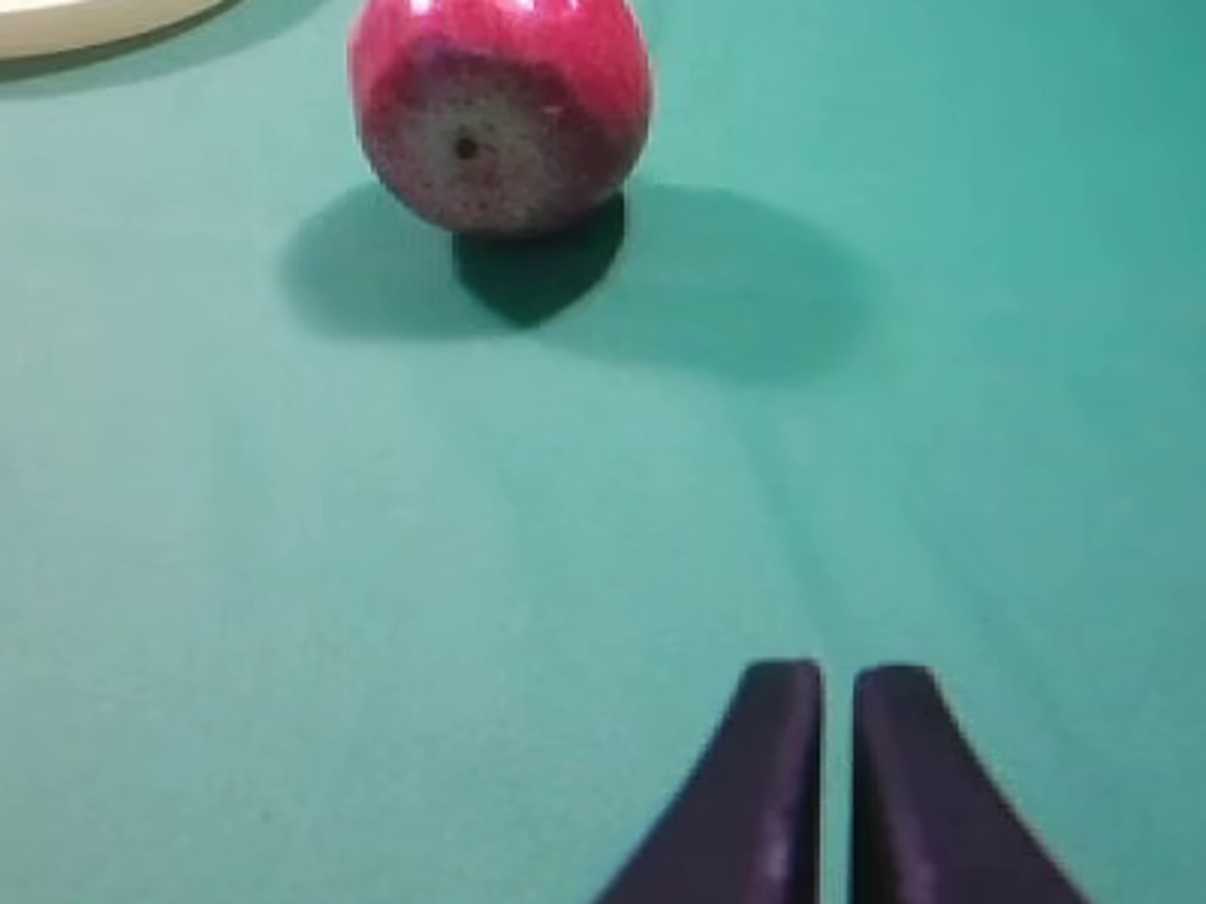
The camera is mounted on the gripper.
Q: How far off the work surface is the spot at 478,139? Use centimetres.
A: about 4.3 centimetres
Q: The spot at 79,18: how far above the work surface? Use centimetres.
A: about 1.5 centimetres
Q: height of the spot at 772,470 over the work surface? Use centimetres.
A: about 0.0 centimetres
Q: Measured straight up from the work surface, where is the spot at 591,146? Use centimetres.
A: about 3.8 centimetres
